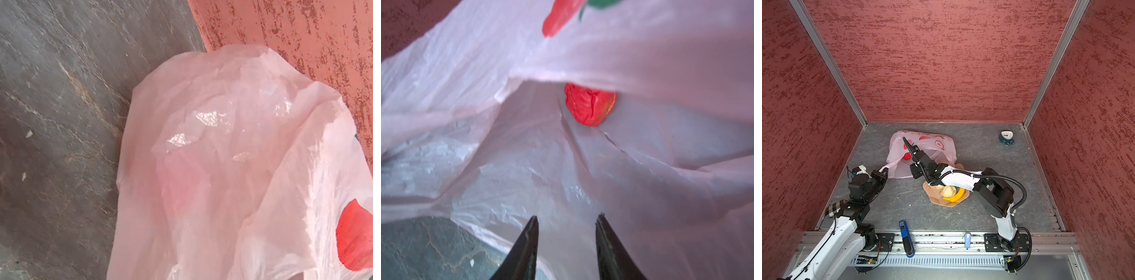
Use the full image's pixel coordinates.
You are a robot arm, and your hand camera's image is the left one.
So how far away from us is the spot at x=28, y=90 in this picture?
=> 22.3 centimeters
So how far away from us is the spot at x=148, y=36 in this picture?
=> 37.8 centimeters
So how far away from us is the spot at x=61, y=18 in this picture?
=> 26.8 centimeters
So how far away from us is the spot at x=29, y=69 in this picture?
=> 22.9 centimeters
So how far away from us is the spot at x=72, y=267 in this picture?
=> 21.3 centimeters
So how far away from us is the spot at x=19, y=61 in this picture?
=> 22.4 centimeters
